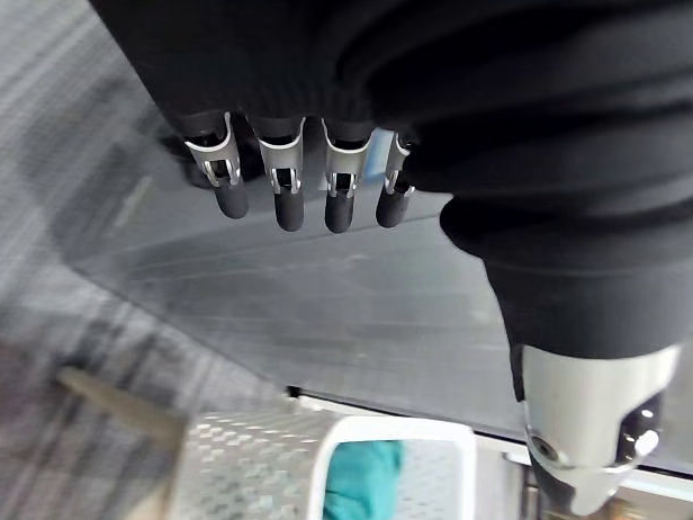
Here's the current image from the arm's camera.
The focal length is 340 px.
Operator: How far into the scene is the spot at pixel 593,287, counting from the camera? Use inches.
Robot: 2.7 inches
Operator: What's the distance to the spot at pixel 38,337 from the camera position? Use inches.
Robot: 19.0 inches
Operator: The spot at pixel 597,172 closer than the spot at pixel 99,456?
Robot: Yes
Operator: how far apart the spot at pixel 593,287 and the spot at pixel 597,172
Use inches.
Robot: 1.1 inches
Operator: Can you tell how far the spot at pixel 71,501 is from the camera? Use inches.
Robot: 19.0 inches
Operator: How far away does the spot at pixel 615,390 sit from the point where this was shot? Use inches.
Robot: 4.0 inches
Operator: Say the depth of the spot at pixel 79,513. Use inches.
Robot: 19.2 inches
